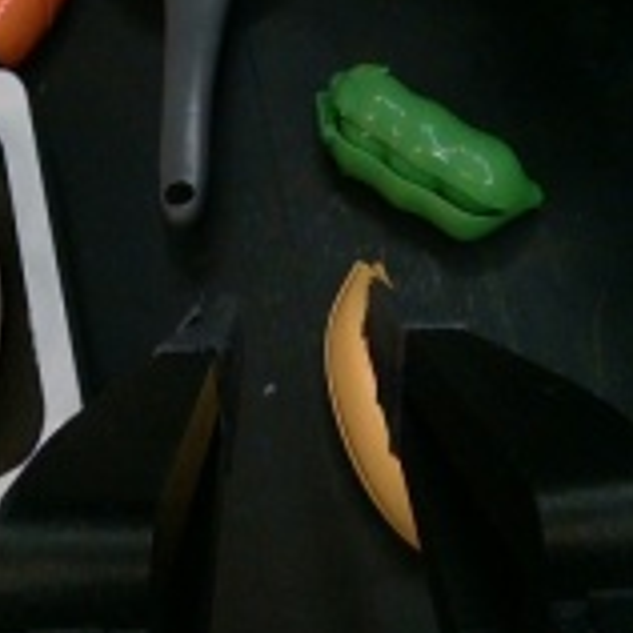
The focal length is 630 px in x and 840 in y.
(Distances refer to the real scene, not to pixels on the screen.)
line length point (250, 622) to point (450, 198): 5.5 inches
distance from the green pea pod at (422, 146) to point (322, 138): 1.7 inches
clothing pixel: Clothing not found
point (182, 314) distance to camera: 10.5 inches
